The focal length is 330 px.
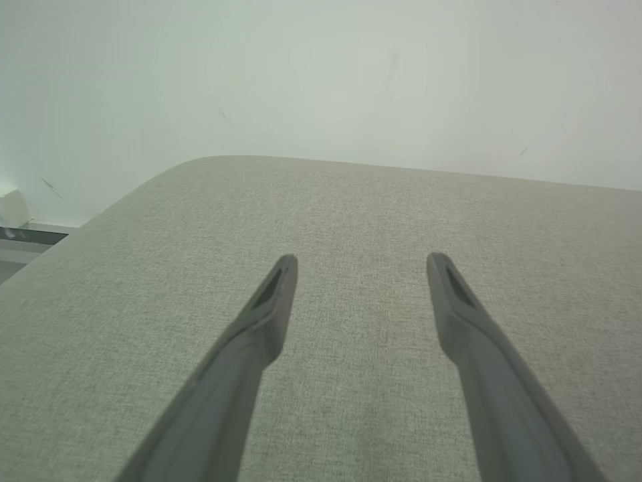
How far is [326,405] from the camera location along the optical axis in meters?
0.177

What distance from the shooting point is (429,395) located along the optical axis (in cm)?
17.6

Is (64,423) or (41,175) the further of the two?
(41,175)

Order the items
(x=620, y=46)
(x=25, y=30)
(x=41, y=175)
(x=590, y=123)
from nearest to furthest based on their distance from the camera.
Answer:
(x=620, y=46) → (x=590, y=123) → (x=25, y=30) → (x=41, y=175)

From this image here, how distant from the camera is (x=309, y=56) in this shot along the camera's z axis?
1.846 feet

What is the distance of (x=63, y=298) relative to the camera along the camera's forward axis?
25.9 centimetres

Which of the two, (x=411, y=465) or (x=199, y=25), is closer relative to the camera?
(x=411, y=465)

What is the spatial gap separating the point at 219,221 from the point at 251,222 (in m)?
0.033

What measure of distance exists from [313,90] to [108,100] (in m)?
0.404

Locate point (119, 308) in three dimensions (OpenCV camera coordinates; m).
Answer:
(-0.144, 0.049, 0.244)

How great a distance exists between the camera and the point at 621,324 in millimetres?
199

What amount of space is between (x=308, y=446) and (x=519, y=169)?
2.050 feet

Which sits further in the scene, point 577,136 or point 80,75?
point 80,75

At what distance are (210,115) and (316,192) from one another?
390 mm

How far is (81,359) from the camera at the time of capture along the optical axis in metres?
0.211

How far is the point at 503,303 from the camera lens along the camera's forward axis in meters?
0.220

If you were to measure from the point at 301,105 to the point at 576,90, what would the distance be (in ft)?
1.575

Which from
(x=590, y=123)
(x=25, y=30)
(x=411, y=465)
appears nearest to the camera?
(x=411, y=465)

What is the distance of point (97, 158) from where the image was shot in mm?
735

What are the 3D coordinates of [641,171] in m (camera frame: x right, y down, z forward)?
(0.613, -0.136, 0.539)

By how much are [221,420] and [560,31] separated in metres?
0.678

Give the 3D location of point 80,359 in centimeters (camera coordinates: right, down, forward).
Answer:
(-15.1, 7.4, 21.1)

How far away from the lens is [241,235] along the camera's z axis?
0.993ft
